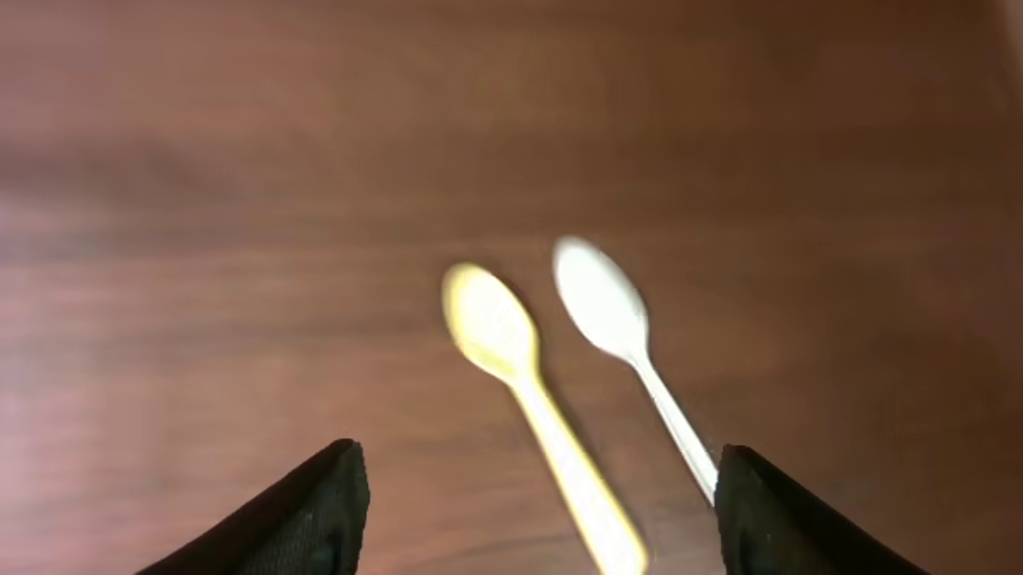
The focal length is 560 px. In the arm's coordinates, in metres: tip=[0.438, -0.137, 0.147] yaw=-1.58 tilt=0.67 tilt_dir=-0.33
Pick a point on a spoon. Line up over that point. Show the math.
Spoon: at (490, 325)
Going straight down, the gripper lands at: (454, 411)
Error right in the image ≈ 0.015 m
Error up in the image ≈ 0.039 m
Image right, in the arm's axes = (cos(yaw), sin(yaw)) = (cos(-1.58), sin(-1.58)) = (-0.009, -1.000)
Image up, in the arm's axes = (-sin(yaw), cos(yaw)) = (1.000, -0.009)
Move = error right × image right + error up × image up = 0.015 × (-0.009, -1.000) + 0.039 × (1.000, -0.009) = (0.039, -0.015) m
New position = tip + move = (0.438, -0.137) + (0.039, -0.015) = (0.477, -0.152) m
Distance to move = √(0.039² + (-0.015)²) = 0.042 m
Already lined up (within 0.02 m)? 0.042 ≥ 0.02, so no
